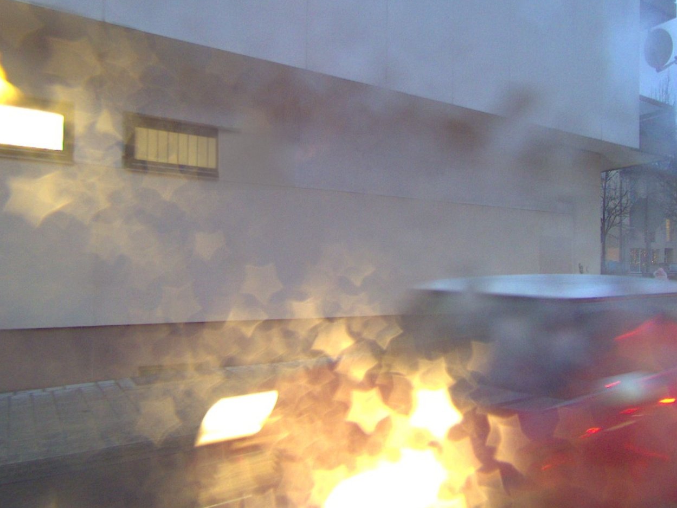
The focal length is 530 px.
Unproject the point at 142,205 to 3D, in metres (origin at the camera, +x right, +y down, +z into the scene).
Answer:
(-2.44, -0.58, 6.65)

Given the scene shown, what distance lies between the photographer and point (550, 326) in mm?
3519

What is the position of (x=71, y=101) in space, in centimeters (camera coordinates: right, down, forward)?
(-313, -172, 629)

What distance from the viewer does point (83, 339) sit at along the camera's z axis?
20.7 ft

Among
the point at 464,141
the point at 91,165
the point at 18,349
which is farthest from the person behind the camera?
the point at 464,141

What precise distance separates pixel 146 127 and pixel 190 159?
2.16 ft

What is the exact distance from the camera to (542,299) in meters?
3.16

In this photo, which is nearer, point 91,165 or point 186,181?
point 91,165

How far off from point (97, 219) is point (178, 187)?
1.05m

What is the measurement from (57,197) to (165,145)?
4.74 feet

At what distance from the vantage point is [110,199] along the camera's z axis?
6468 mm

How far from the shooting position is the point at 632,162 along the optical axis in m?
12.1

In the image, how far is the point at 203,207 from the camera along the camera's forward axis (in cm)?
708

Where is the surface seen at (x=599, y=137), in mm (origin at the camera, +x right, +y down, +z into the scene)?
(5198, -2218, 10614)

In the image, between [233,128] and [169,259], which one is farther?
[233,128]

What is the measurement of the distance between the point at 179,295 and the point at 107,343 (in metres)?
1.01

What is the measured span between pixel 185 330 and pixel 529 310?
15.3ft

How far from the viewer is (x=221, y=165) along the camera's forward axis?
24.0ft

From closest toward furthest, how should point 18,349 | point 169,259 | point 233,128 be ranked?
point 18,349
point 169,259
point 233,128

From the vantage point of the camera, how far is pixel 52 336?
6156mm

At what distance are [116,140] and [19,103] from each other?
1.06 metres

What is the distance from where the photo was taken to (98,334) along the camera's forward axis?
21.0ft
